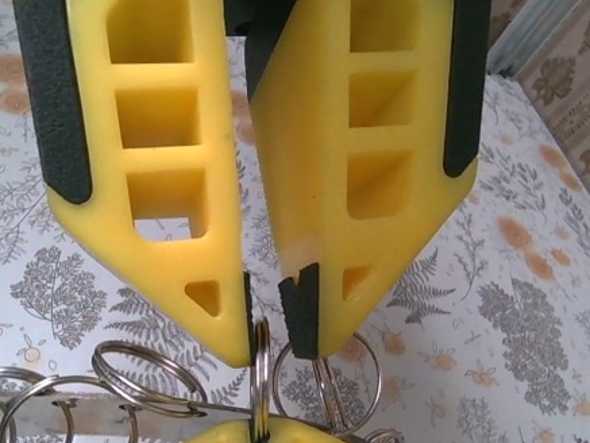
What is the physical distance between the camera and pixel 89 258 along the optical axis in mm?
354

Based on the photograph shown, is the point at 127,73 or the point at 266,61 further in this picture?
the point at 266,61

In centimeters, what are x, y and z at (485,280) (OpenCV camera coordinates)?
(17.3, 5.4, 49.5)

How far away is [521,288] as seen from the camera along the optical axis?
0.508 m

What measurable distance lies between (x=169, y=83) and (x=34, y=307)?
0.298 m

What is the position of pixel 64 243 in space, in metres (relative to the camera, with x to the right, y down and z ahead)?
(-0.160, 0.015, 0.354)

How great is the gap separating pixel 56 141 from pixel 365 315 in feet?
0.179

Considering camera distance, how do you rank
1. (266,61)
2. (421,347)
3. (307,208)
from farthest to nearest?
(421,347), (266,61), (307,208)

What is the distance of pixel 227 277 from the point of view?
78 millimetres

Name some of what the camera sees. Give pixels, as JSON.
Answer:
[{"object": "keyring", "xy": [261, 369]}]

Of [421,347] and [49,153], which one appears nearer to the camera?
[49,153]

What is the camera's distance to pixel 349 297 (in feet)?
0.282

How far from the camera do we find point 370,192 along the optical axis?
0.303ft

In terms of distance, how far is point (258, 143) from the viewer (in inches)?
4.80

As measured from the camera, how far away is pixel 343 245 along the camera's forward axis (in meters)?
0.083

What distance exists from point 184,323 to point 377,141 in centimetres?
4.0

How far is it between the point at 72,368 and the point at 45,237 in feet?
0.323

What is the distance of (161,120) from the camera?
0.078 meters
